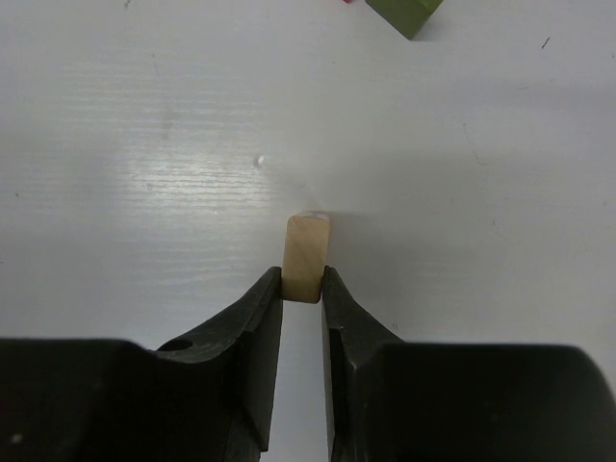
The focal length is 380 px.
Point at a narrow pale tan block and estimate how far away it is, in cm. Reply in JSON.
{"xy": [306, 241], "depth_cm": 12.9}
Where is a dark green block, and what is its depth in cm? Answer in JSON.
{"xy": [407, 14], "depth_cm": 16.5}
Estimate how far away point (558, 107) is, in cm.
19.0
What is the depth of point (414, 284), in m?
0.19
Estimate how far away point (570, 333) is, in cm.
20.1
